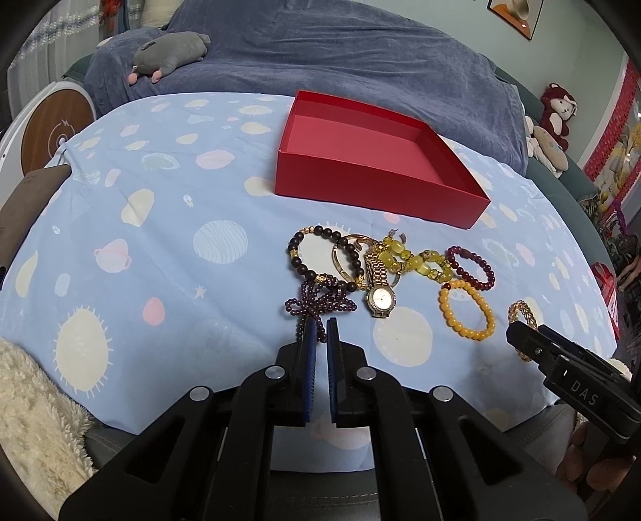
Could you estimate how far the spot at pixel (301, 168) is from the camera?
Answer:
Around 8.2 in.
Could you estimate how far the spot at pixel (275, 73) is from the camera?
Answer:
Around 30.0 in.
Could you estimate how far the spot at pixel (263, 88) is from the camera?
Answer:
Around 28.8 in.
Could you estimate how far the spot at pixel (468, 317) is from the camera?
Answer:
Around 7.5 in.
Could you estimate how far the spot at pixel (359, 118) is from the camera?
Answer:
Around 14.9 in.
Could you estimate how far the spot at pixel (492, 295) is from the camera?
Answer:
Around 8.4 in.
